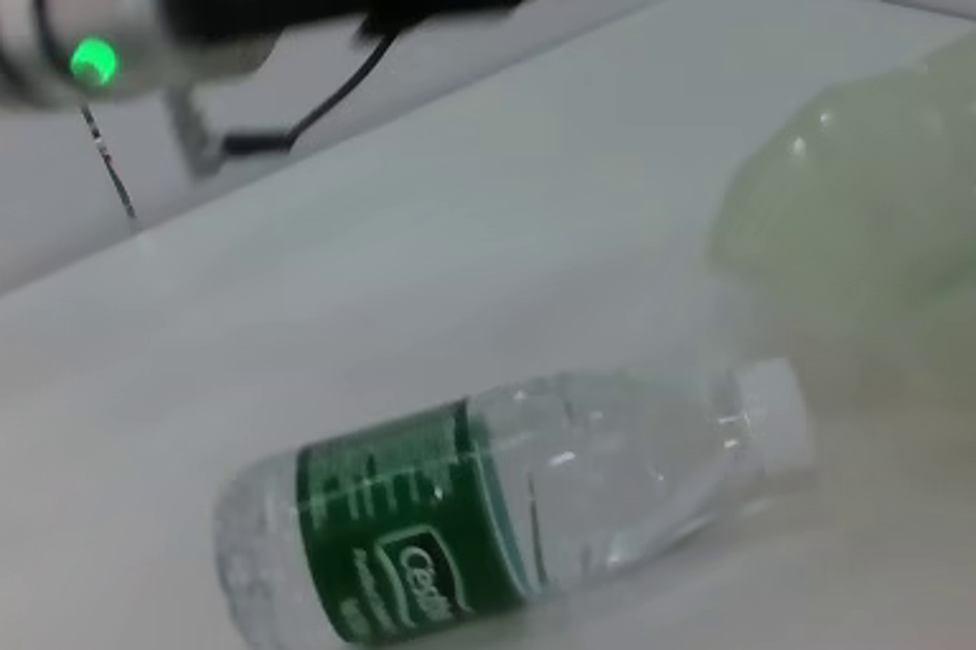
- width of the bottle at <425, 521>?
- roughly 2.3 inches
